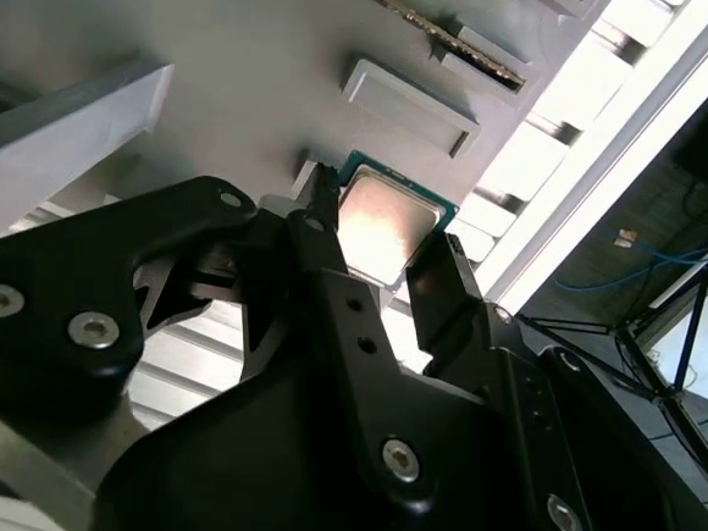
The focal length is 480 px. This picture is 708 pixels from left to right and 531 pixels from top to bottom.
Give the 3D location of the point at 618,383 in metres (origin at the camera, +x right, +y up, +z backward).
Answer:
(0.796, -0.357, -1.462)

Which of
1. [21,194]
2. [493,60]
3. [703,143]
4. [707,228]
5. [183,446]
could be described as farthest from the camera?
[707,228]

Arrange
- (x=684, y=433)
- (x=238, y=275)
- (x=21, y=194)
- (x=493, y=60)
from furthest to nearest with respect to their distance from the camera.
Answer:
1. (x=684, y=433)
2. (x=493, y=60)
3. (x=21, y=194)
4. (x=238, y=275)

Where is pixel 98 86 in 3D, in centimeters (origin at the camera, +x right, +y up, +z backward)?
(-8.5, 6.0, -15.7)

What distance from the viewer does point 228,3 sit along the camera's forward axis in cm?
18.6

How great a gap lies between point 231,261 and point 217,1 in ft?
0.439

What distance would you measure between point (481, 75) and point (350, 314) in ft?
0.420

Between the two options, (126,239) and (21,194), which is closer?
(126,239)

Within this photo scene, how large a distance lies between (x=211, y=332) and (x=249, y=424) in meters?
0.233

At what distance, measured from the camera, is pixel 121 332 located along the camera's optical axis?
0.067 meters

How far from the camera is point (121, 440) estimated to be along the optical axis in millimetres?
64

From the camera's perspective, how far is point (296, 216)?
113 millimetres

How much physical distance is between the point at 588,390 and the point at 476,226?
0.147 metres

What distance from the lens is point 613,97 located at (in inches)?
8.20

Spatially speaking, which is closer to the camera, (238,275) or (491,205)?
(238,275)

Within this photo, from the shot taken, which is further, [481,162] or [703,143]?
[703,143]

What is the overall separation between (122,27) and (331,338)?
182mm

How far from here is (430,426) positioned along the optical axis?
0.258ft

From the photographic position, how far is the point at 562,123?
0.708 feet

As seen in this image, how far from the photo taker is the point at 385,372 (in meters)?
0.078

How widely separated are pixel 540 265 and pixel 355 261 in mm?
140

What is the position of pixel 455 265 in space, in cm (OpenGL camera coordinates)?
(2.9, 0.0, -13.8)

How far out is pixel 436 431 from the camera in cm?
7.8
